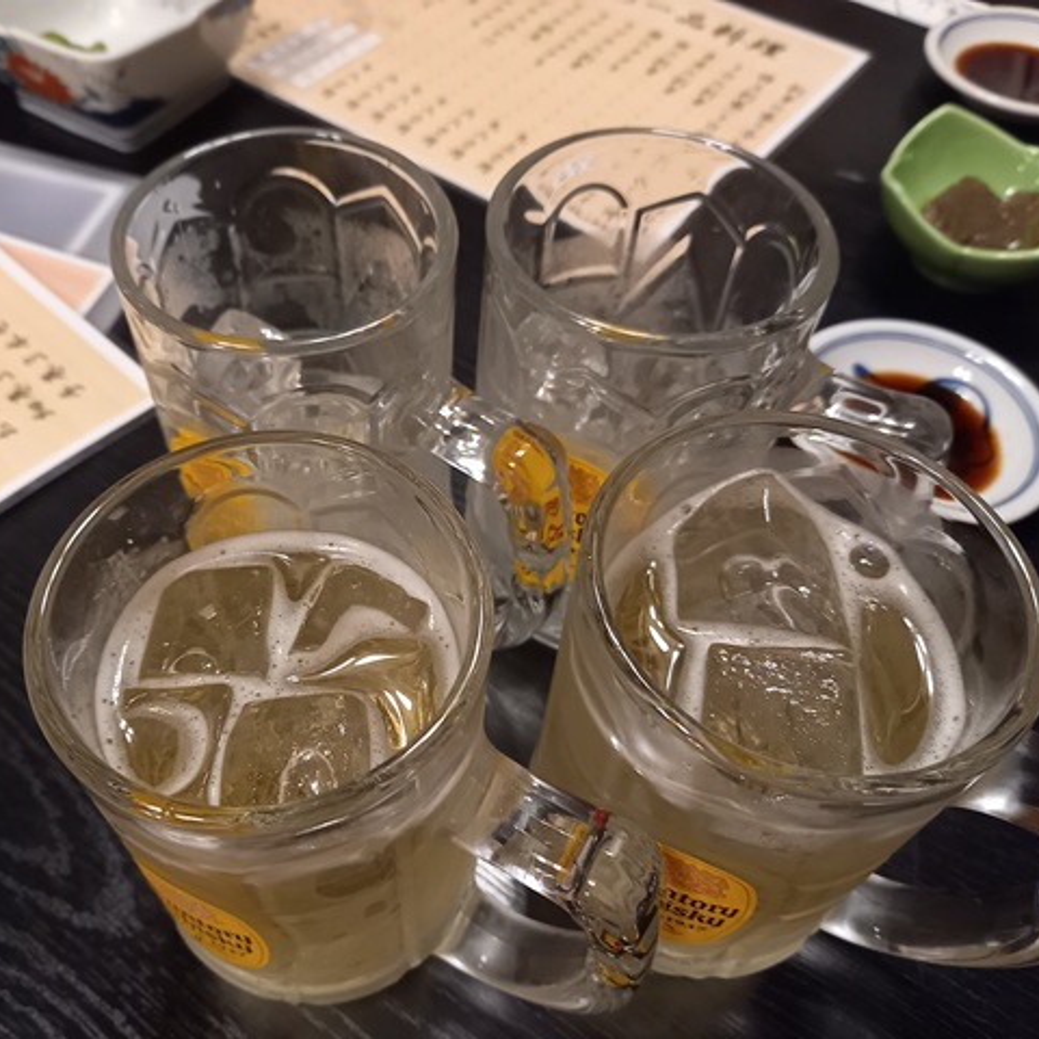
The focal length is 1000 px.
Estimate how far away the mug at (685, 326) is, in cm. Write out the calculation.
Edges: (487, 399), (926, 399)
True size ≈ 11.9 cm
Size in the image = 926 − 487 = 439 px
Depth = focal length × true size ÷ size in the image = 1000 × 11.9 ÷ 439 = 27.1 cm
